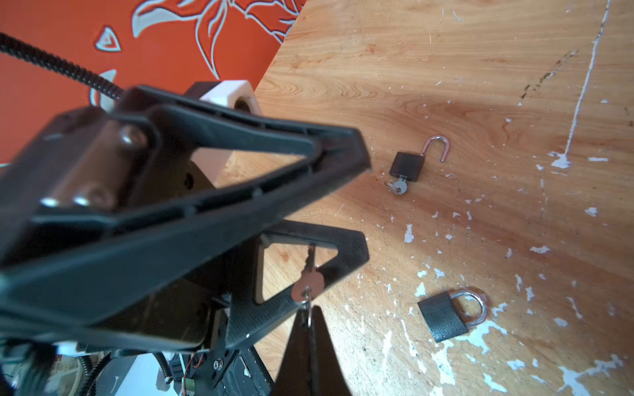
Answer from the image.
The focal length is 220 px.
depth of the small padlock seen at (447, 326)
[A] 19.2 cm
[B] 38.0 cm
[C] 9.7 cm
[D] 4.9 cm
[A] 19.2 cm
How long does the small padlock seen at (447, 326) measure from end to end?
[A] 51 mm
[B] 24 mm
[A] 51 mm
